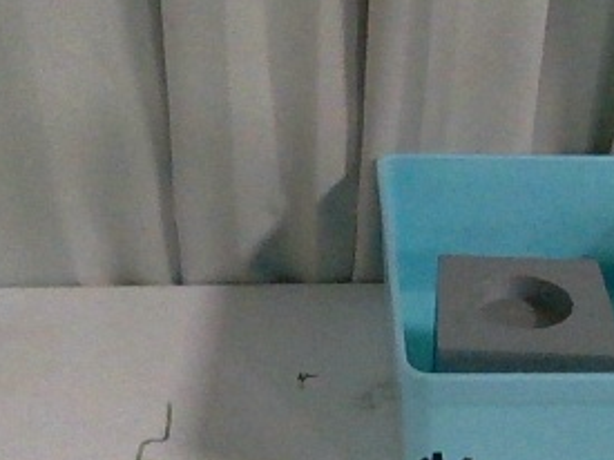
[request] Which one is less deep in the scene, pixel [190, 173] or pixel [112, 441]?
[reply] pixel [112, 441]
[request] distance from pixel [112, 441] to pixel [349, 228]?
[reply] 218 millimetres
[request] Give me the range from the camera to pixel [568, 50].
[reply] 560 millimetres
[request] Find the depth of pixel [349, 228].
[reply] 616 millimetres
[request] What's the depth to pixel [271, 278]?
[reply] 638 millimetres
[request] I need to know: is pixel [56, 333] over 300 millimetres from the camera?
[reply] yes
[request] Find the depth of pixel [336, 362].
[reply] 554 millimetres
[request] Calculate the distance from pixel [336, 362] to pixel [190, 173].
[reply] 154 millimetres
